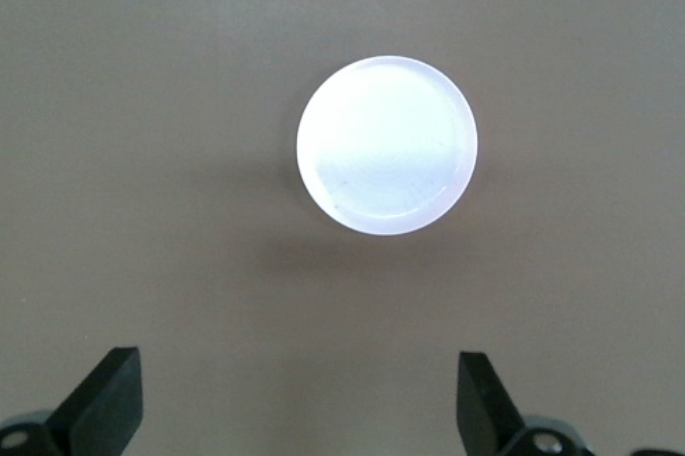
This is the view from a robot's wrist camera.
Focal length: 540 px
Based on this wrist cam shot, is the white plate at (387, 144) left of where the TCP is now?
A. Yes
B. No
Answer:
B.
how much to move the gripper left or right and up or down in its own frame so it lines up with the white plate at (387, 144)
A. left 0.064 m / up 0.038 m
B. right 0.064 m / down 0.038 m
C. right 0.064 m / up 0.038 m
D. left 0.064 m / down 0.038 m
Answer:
C.
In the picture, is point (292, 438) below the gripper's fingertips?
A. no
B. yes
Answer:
B.
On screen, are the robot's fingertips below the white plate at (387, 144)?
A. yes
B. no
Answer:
A.
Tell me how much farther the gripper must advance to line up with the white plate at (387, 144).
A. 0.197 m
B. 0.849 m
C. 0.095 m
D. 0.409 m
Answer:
D.
